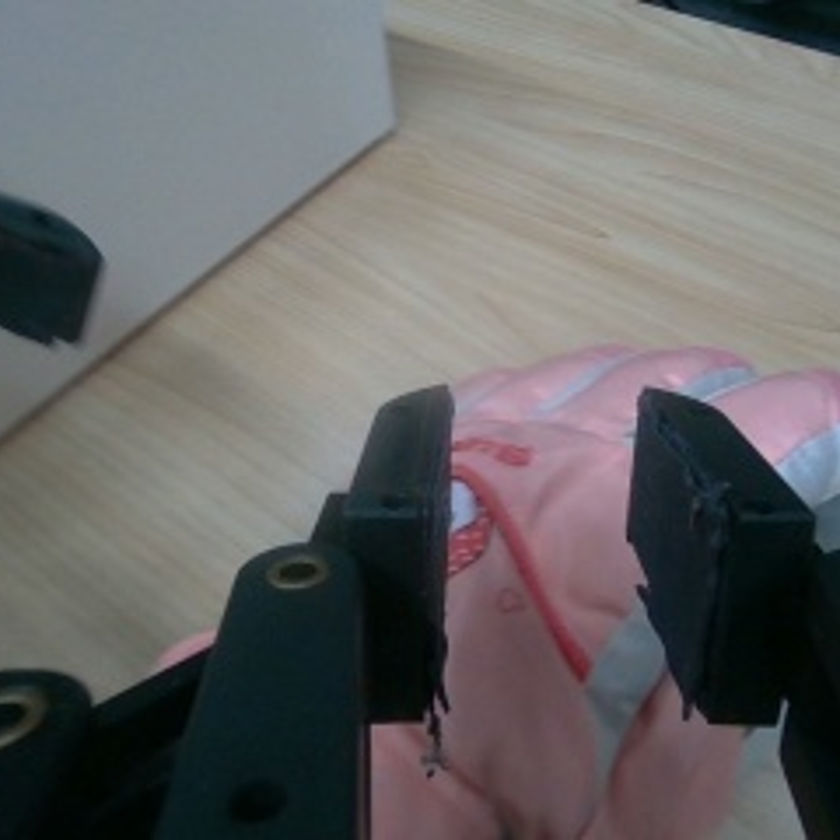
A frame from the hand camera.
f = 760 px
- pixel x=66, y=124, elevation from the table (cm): 8.3
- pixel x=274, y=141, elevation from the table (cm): 3.6
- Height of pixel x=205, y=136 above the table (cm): 5.4
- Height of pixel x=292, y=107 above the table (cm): 4.5
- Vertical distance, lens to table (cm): 21.0
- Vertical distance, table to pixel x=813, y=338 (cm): 0.0
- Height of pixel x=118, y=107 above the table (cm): 8.0
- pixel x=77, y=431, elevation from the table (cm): 0.0
